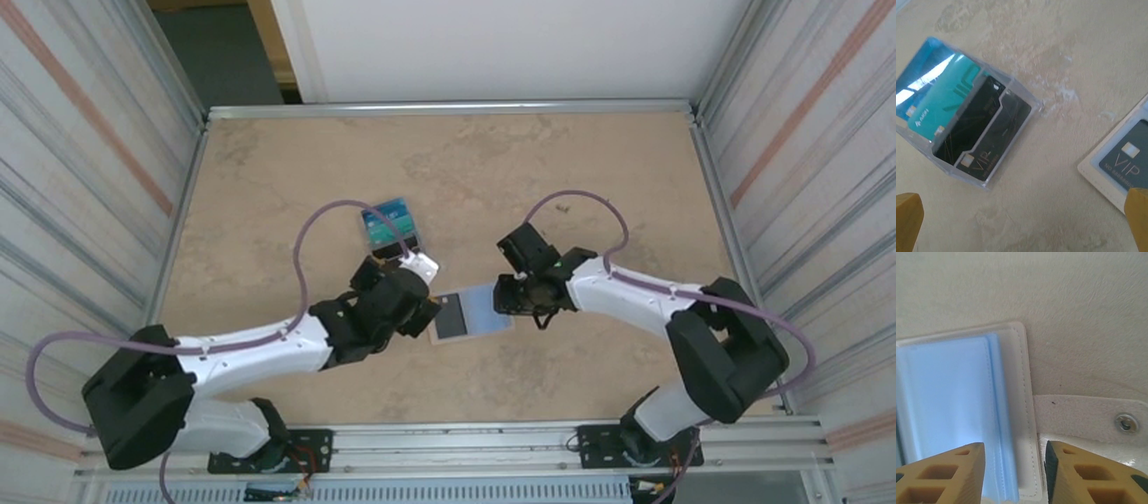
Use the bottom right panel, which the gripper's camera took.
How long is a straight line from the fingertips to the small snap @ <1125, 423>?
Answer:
Roughly 0.059 meters
